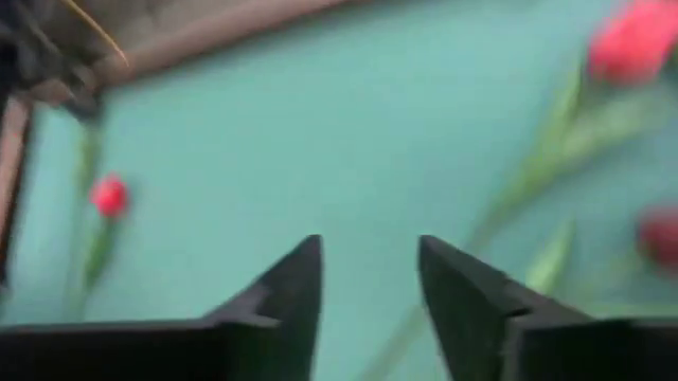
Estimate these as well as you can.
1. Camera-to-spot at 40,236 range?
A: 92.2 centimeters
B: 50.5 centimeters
B
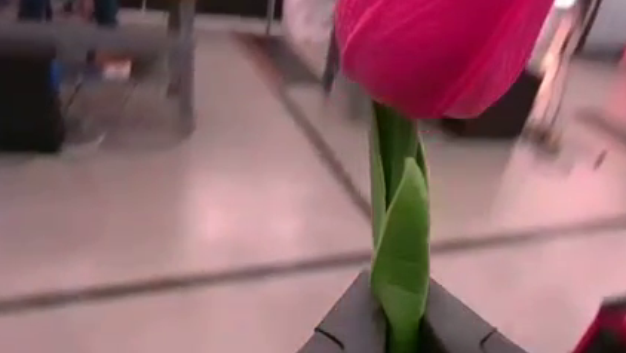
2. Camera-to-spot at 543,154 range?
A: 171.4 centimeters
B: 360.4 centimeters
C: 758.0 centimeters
B
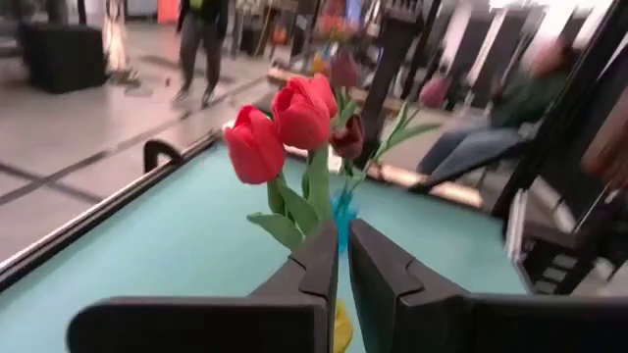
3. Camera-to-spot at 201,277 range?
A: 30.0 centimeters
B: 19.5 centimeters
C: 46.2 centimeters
C
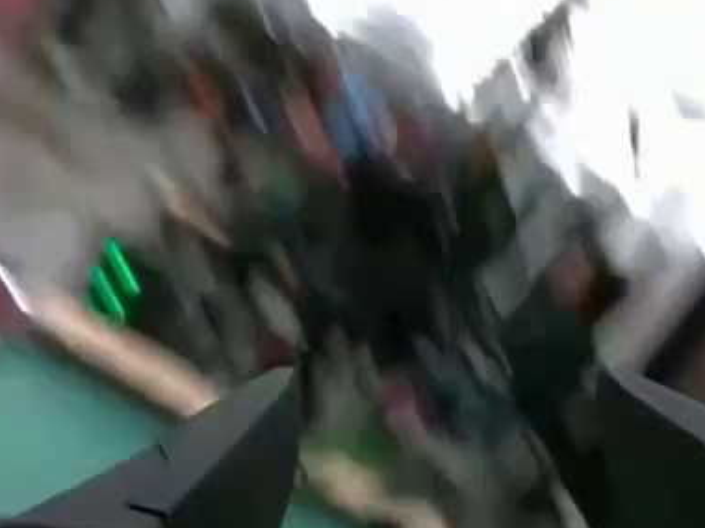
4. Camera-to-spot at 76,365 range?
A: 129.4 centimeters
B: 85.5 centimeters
B
